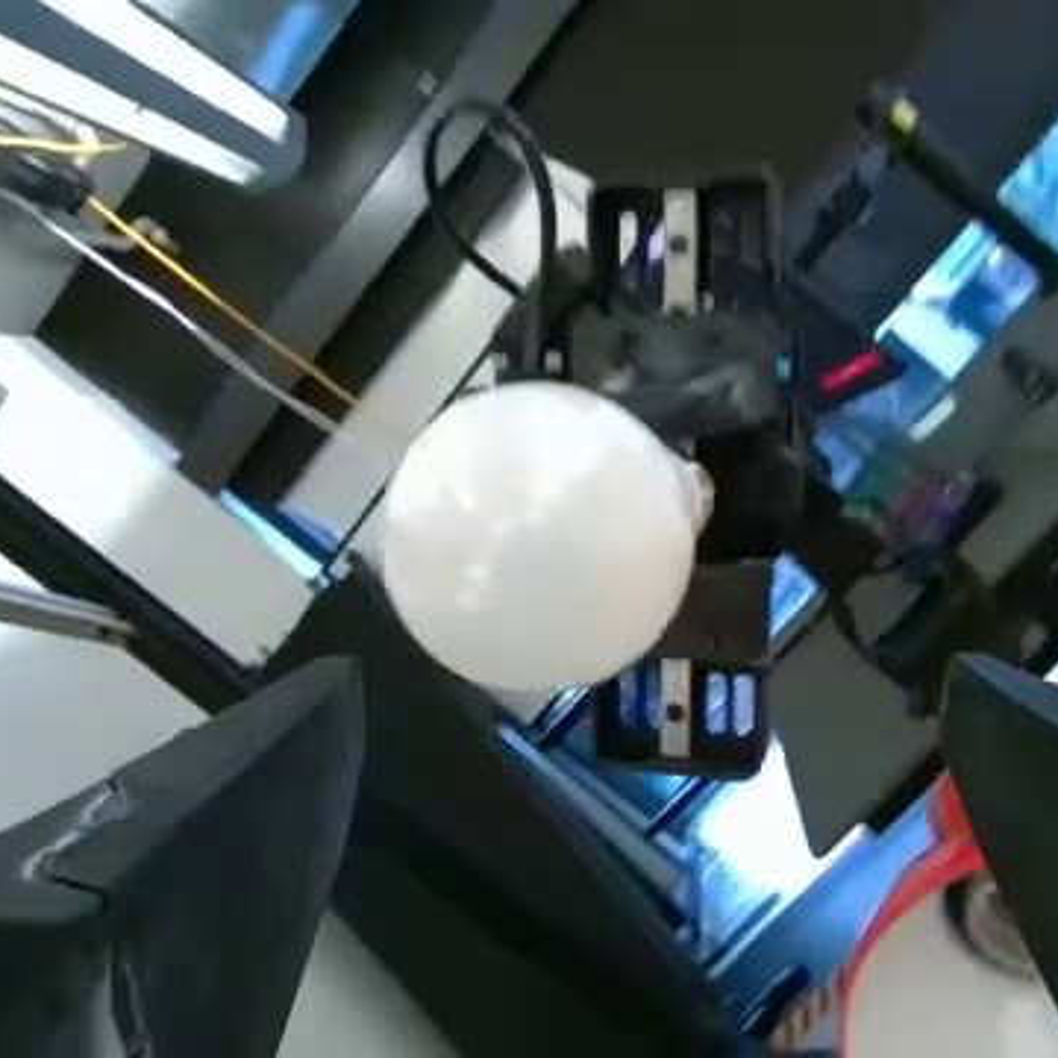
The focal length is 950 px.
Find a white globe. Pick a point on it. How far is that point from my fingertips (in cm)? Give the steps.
Where the fingertips would meet: pixel (659, 694), depth ~ 10.9 cm
White globe: pixel (545, 498), depth ~ 16.1 cm
Ahead = object depth - fingertip depth = 16.1 - 10.9 = 5.2 cm
Right of the fingertips ~ -1.4 cm
Down from the fingertips ~ -2.4 cm
Straight-line distance = sqrt(ahead**2 + right**2 + down**2) = sqrt(5.2**2 + (-1.4)**2 + (-2.4)**2) = 5.9 cm
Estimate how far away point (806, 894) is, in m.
2.81
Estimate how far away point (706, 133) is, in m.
3.16
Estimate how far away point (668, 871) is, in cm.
322.5
